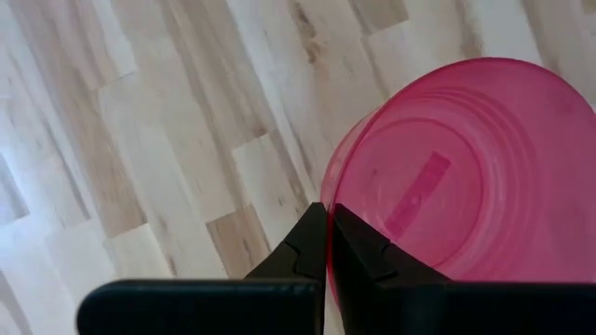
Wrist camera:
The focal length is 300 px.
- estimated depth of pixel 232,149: 9.8 in.
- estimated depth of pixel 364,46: 9.6 in.
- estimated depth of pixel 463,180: 5.7 in.
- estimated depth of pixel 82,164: 9.8 in.
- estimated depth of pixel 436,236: 5.7 in.
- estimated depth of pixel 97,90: 9.7 in.
